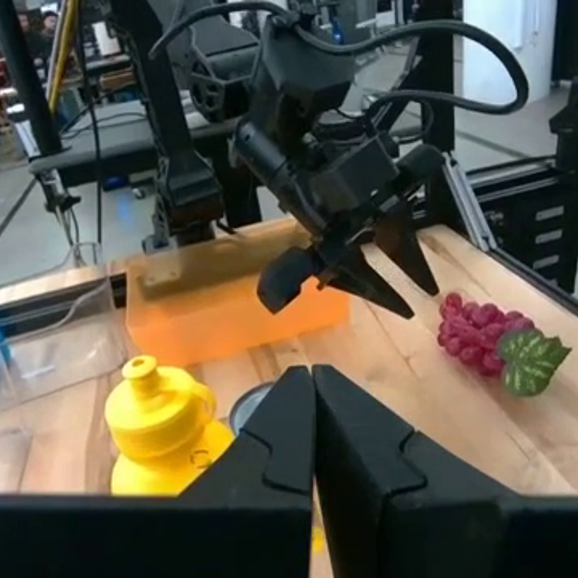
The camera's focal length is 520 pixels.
Compared with the fingertips, the yellow bottle at (169, 434) sits off to the side by 5.6 cm to the left.
The axial distance from the jaws to the yellow bottle at (169, 434) is 11.1 cm.
